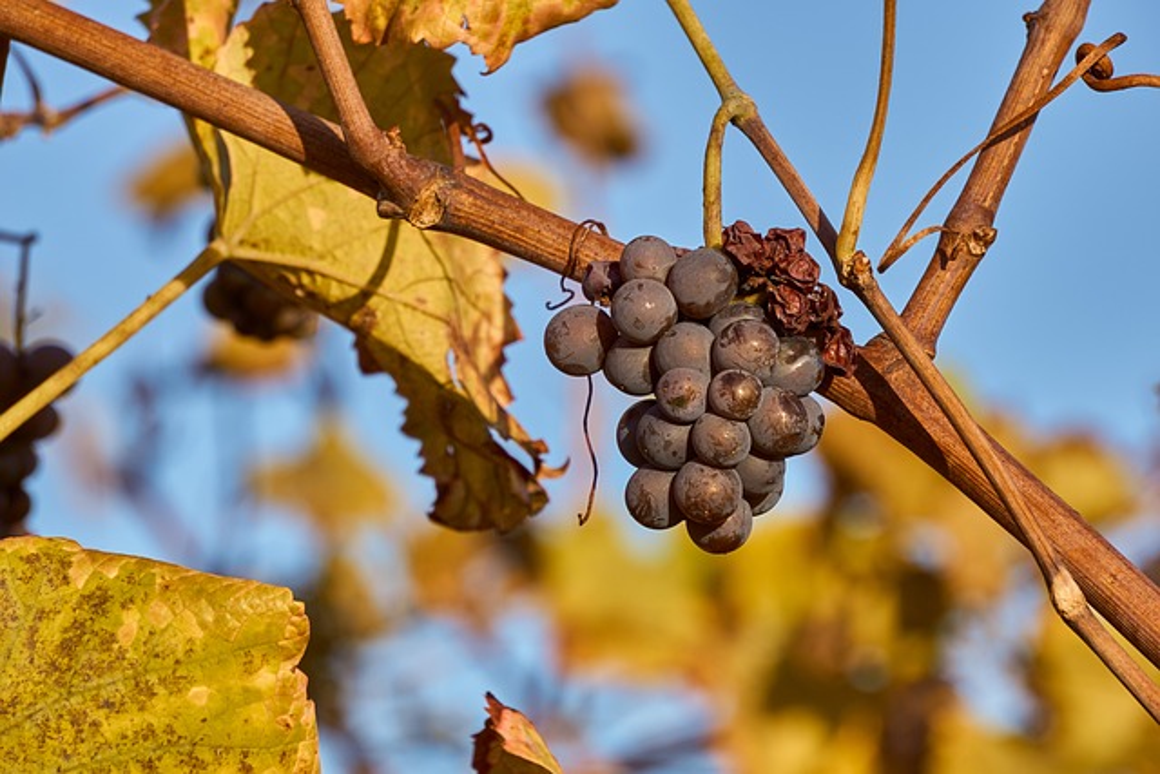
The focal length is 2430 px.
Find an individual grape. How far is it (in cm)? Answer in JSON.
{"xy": [579, 339], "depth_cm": 46.1}
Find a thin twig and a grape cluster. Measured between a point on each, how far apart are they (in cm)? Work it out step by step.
Thin twig: at (988, 142), depth ~ 48.7 cm
Grape cluster: at (693, 388), depth ~ 44.5 cm
Gap in the image plane ~ 7.9 cm
Depth gap = 48.7 - 44.5 = 4.2 cm
Total distance = sqrt(gap in the image plane**2 + depth gap**2) = sqrt(7.9**2 + 4.2**2) = 8.9 cm
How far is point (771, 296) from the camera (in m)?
0.451
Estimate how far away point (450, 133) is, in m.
0.603
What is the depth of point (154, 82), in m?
0.481
